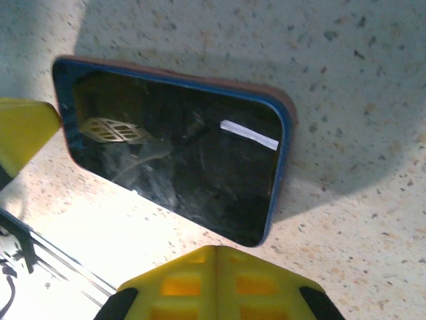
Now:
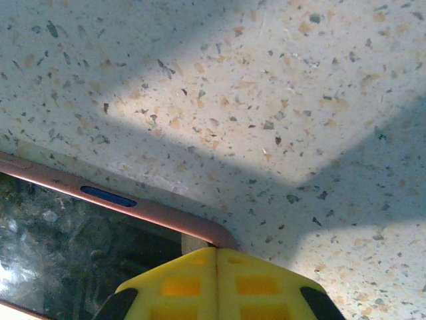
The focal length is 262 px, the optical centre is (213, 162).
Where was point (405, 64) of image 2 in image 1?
out of view
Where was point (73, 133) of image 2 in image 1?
[152, 27]
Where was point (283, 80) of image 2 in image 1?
out of view
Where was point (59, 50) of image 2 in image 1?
out of view
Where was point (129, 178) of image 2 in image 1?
[192, 55]
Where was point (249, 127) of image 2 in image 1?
out of view
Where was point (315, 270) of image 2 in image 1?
[364, 114]
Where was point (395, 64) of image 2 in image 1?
out of view
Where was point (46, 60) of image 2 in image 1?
out of view
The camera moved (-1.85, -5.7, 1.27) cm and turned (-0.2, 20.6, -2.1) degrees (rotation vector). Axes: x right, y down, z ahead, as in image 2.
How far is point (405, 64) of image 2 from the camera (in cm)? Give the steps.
Same point in image 1: out of view, so can't triangulate
Depth ≈ 7.0 cm
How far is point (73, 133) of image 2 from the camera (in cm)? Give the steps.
Same point in image 1: (152, 27)
Lens distortion: small
Corrected for the turn = (152, 27) rotated by (0.2, -20.6, 2.1) degrees = (44, -1)
Shift in y = -1 − 133 = -134 px
Pixels from centre = -1 − 162 = -163 px
Depth = (focal length × move down − pixels from centre × move ahead) / shift = (262 × (-5.7) − (-163) × 1.27) / (-134) = (-1493.4 − (-207.01)) / (-134) = -1286.39 / (-134) = 9.6 cm
